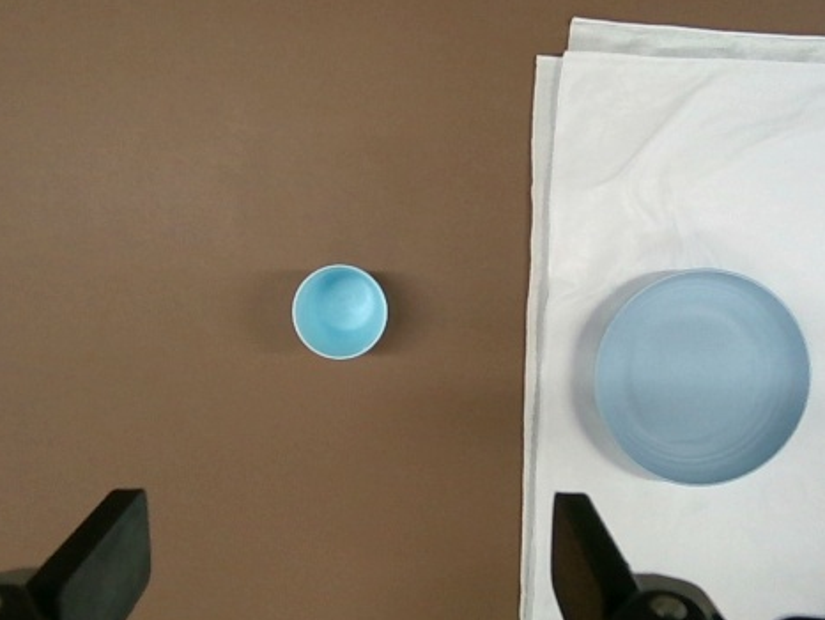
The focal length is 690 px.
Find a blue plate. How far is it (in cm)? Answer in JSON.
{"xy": [703, 355], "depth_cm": 63.1}
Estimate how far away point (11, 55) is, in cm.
62.5
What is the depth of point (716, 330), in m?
0.630
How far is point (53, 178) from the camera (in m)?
0.630
